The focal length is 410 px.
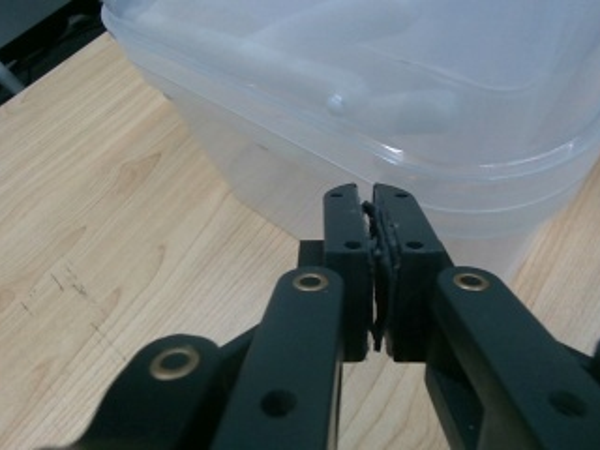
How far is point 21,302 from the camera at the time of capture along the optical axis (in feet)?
0.80

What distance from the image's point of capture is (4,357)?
0.23m

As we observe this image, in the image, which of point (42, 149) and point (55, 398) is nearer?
point (55, 398)

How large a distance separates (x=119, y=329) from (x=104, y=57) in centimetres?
26.6

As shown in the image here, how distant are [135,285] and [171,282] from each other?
21mm

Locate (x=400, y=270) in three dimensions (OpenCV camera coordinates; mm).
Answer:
(21, 9, 82)

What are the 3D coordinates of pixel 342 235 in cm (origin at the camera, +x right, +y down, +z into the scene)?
(1.0, 0.2, 9.2)

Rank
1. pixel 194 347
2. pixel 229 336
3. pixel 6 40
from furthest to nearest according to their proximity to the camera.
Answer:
pixel 6 40
pixel 229 336
pixel 194 347

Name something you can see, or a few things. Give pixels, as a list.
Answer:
- box (407, 85)

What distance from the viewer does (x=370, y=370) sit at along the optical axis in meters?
0.18

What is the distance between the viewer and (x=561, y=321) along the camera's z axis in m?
0.17

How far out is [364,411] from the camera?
168 millimetres

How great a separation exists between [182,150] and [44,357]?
144mm

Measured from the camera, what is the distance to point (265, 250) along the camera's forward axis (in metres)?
0.22

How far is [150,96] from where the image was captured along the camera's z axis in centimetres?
32.7

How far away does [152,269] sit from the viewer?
0.23 metres

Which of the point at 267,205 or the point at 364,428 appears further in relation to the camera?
the point at 267,205

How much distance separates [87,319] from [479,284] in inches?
8.53
